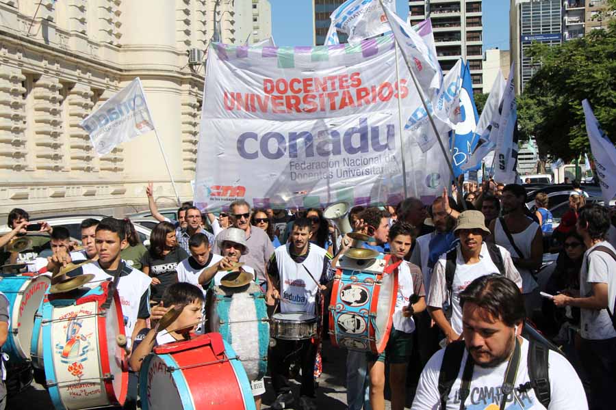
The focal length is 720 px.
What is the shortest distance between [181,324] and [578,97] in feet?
73.6

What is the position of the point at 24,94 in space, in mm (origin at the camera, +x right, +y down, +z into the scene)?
(-8760, -3422, 22188)

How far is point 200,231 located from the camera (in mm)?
8250

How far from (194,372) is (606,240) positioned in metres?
3.29

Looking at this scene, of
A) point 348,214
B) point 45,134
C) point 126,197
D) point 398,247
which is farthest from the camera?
point 126,197

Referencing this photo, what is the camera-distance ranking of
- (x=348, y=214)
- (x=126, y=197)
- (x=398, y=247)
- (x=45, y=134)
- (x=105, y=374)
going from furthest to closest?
(x=126, y=197) → (x=45, y=134) → (x=348, y=214) → (x=398, y=247) → (x=105, y=374)

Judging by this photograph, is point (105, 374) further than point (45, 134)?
No

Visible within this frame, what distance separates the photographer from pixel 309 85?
26.2 feet

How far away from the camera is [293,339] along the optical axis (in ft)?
19.1

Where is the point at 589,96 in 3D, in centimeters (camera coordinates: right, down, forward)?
(907, -350, 2309)

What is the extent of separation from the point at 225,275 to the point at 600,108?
63.8ft

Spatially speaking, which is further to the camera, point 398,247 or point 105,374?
point 398,247

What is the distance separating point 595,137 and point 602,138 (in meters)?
0.08

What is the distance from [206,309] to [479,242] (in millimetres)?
1992

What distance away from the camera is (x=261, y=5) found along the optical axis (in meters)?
72.6

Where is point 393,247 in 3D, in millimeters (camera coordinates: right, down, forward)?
(649, 318, 5418)

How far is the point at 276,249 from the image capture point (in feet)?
20.9

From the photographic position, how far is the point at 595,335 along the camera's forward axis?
518cm

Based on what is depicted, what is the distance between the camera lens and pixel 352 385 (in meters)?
5.43

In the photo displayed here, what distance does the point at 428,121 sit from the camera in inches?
309

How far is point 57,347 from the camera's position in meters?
4.40

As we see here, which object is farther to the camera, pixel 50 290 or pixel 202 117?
pixel 202 117

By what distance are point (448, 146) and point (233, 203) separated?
271 cm
